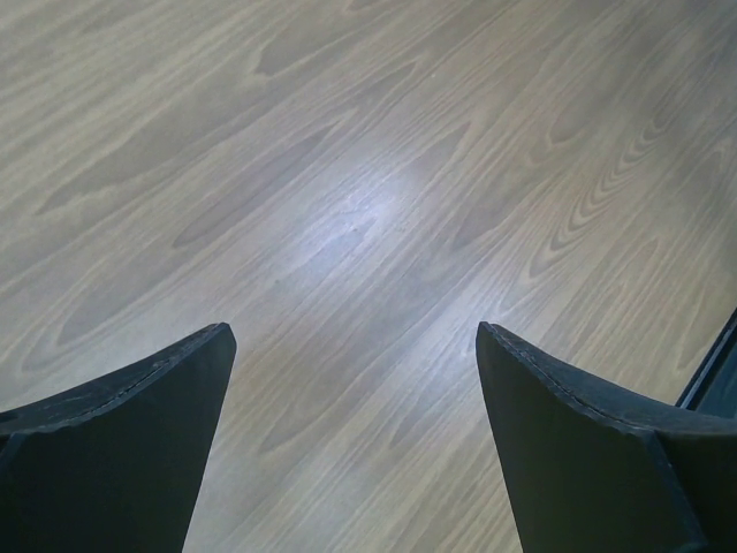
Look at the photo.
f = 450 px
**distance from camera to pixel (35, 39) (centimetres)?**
Roughly 31.8 centimetres

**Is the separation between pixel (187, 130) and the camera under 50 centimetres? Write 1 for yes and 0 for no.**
1

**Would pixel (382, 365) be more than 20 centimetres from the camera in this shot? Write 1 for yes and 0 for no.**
1

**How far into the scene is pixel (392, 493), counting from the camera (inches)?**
Roughly 13.0 inches

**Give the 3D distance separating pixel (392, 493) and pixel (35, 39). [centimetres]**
Roughly 41.5 centimetres

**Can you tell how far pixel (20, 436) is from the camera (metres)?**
Roughly 0.061 metres

